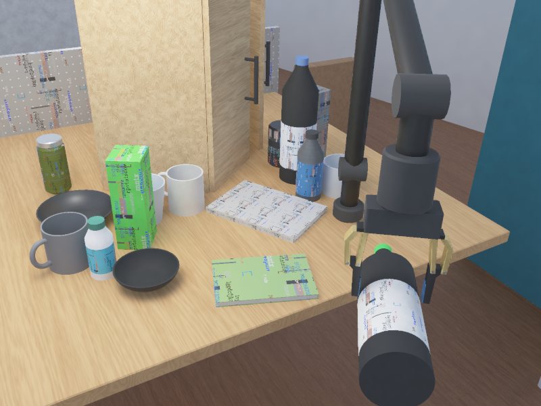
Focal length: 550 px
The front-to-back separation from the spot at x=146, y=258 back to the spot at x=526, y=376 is 85 centimeters.
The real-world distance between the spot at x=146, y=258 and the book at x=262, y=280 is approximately 24 centimeters.
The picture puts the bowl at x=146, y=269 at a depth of 106 centimeters.
